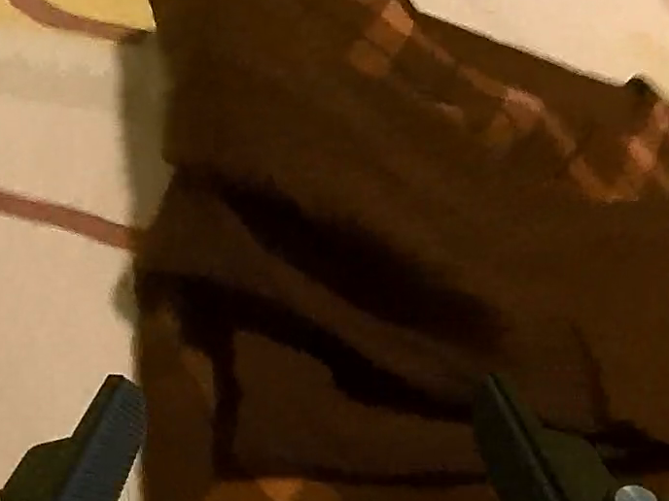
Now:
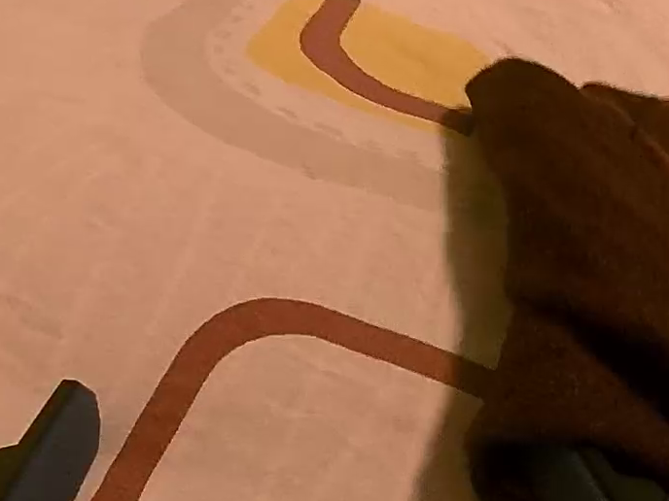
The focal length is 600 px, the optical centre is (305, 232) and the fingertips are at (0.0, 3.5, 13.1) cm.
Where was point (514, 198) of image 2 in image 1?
[176, 85]
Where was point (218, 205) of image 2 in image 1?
out of view
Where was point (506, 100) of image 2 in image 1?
[178, 0]
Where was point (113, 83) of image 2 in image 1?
out of view
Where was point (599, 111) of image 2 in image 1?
[269, 3]
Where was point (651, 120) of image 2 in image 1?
[326, 8]
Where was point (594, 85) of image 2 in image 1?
out of view
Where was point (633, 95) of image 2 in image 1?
out of view
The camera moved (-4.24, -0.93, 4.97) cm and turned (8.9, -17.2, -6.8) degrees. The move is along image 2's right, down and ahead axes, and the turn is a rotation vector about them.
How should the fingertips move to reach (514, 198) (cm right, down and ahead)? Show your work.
Same point in image 1: (176, 85)
Lens distortion: too large to triangulate
Depth ≈ 14.9 cm
Right of the camera ≈ 5.4 cm
Down from the camera ≈ -0.9 cm
Offset = (right, down, depth) - fingertips = (5.4, -0.9, 14.9) - (0.0, 3.5, 13.1) = (5.4, -4.4, 1.8) cm
Would the fingertips close on that exact spot? no
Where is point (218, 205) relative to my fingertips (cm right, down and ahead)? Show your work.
Same point in image 1: out of view, so can't triangulate
Depth ≈ 14.7 cm
Right of the camera = (x - centre x) * depth / focal length = (218 - 305) * 14.7 / 600 = -2.1 cm
Down from the camera = (y - centre y) * depth / focal length = (205 - 232) * 14.7 / 600 = -0.7 cm
Offset = (right, down, depth) - fingertips = (-2.1, -0.7, 14.7) - (0.0, 3.5, 13.1) = (-2.1, -4.2, 1.6) cm
Would the fingertips close on that exact spot? no
